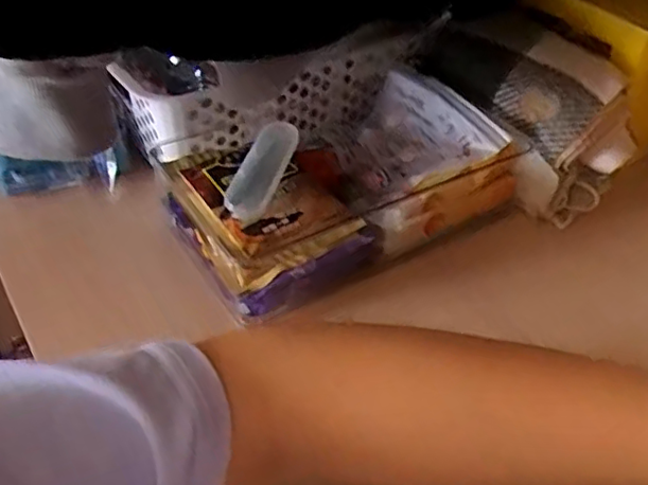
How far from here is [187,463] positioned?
0.732 ft

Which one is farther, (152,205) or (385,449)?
(152,205)

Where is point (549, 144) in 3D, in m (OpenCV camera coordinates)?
(0.160, -0.070, 0.478)

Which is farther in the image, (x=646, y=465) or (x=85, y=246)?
(x=85, y=246)

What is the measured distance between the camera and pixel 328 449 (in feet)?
0.787

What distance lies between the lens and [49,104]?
0.338 meters

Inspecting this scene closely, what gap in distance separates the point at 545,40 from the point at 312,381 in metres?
0.375

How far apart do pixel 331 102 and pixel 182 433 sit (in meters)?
0.362

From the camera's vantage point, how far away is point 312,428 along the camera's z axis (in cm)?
23.7

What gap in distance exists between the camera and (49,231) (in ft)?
1.655

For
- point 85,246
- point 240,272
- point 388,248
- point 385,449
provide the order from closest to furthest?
point 385,449, point 240,272, point 388,248, point 85,246

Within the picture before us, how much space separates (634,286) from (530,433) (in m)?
0.313

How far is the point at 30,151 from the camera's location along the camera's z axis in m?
0.354

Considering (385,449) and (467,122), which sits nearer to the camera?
(385,449)

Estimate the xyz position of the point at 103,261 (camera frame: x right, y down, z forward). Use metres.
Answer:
(-0.173, 0.015, 0.522)

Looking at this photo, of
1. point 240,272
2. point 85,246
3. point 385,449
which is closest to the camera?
point 385,449

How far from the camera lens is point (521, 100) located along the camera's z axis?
490 mm

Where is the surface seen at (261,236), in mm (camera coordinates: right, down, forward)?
(-39, -4, 418)

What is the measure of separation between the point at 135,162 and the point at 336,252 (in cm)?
20.1

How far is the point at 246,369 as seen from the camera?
9.67 inches

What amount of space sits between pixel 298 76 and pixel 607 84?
22.3cm

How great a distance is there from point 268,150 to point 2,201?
0.207 metres

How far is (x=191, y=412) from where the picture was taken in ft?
0.737
